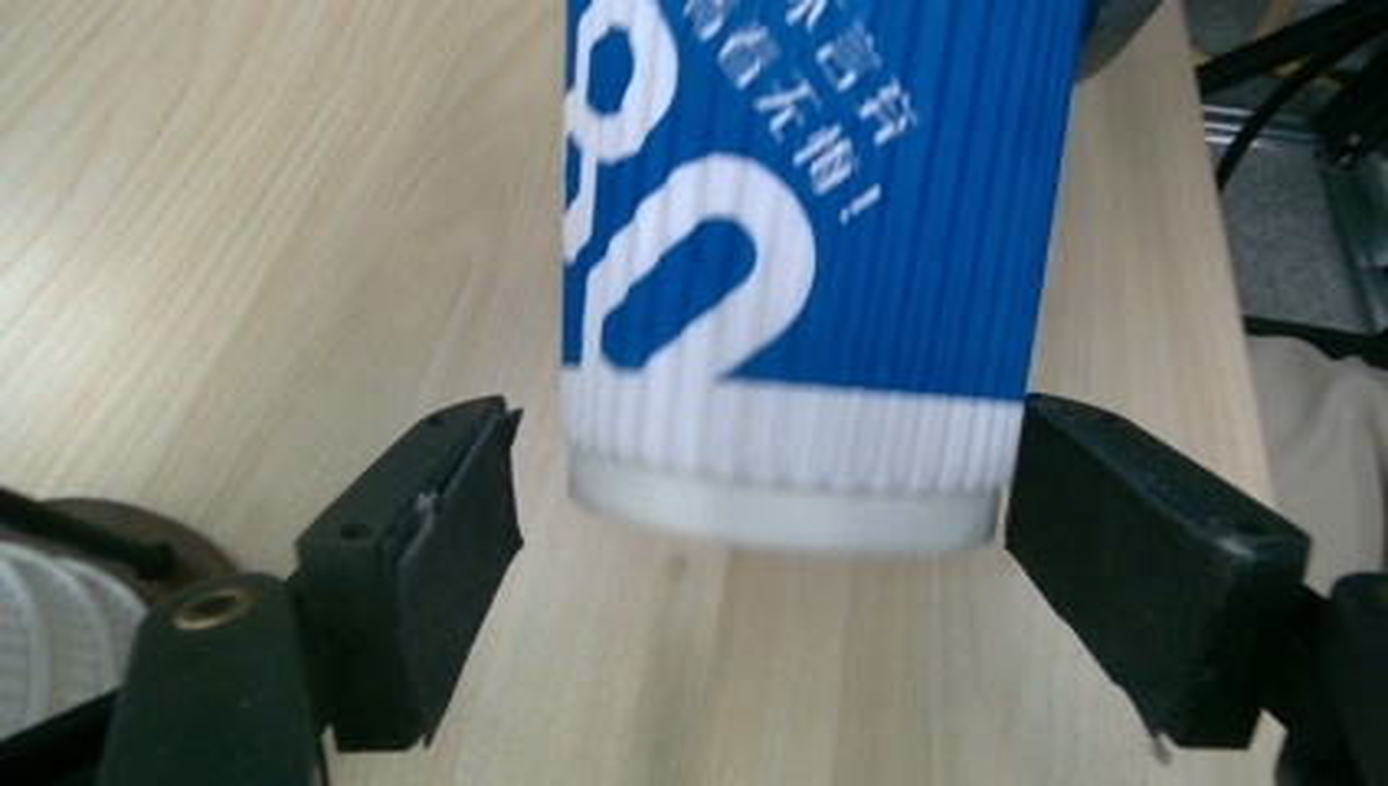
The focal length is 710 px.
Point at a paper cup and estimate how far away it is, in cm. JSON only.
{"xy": [816, 139], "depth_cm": 6.4}
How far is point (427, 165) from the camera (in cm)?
23.5
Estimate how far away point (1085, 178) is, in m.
0.235
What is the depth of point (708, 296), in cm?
7.3
